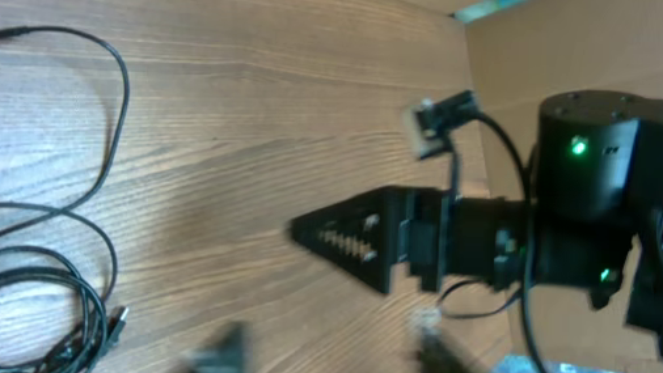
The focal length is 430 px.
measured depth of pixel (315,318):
24 in
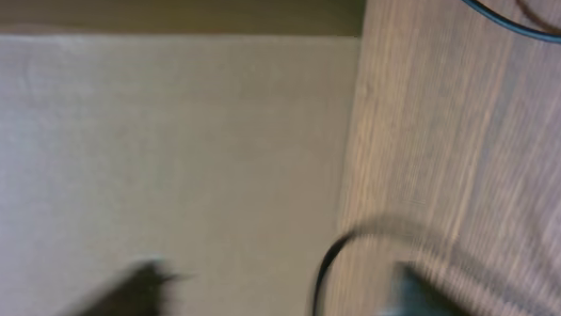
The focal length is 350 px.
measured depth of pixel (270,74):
13 in
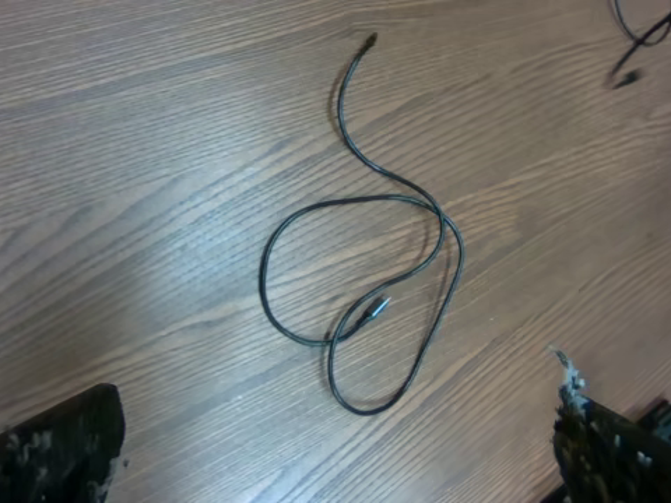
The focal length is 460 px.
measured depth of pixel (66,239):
15 in
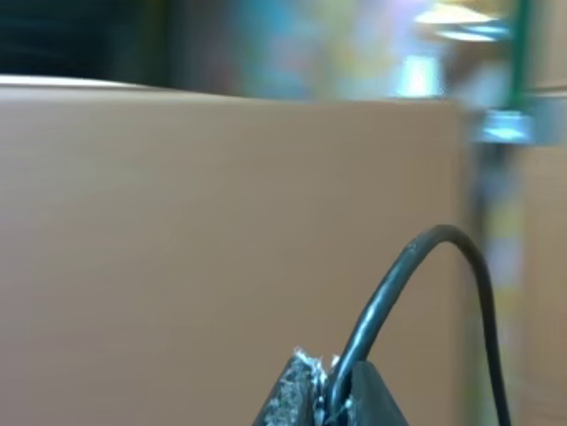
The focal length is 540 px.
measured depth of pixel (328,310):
19 in
